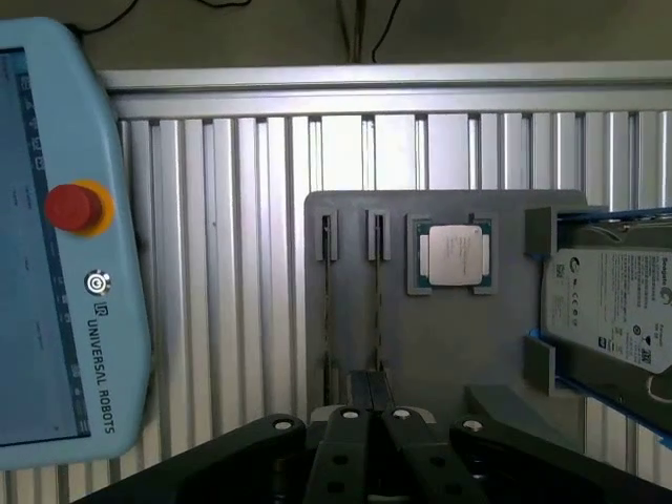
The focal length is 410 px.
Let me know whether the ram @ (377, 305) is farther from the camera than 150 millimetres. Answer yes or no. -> yes
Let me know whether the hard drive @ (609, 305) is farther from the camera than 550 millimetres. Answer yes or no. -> no
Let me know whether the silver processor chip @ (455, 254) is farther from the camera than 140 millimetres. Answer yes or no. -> yes
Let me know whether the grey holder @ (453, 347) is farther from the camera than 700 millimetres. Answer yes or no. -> no
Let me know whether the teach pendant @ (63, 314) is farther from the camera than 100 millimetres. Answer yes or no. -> yes
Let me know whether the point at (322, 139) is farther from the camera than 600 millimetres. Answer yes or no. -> no
